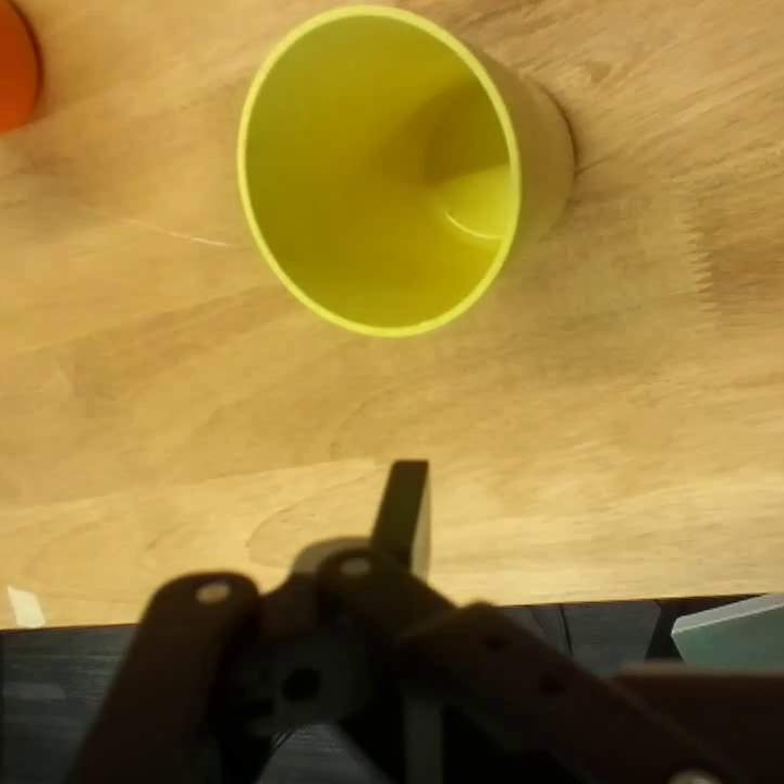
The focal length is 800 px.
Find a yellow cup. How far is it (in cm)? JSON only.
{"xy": [406, 148], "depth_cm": 26.8}
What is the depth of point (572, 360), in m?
0.279
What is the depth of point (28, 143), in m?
0.342
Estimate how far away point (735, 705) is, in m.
0.090
